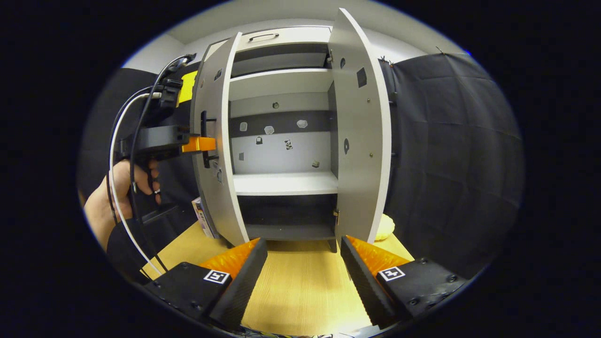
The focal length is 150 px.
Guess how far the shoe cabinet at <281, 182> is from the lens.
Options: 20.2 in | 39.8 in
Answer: 20.2 in
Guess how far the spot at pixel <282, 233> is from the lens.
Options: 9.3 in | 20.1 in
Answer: 20.1 in
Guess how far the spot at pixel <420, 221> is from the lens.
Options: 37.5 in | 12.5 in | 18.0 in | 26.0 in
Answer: 26.0 in
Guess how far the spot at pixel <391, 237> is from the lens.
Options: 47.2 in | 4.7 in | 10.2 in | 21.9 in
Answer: 21.9 in
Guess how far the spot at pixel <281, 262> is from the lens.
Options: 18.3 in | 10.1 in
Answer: 18.3 in
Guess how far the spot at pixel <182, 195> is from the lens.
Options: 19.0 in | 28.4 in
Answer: 28.4 in
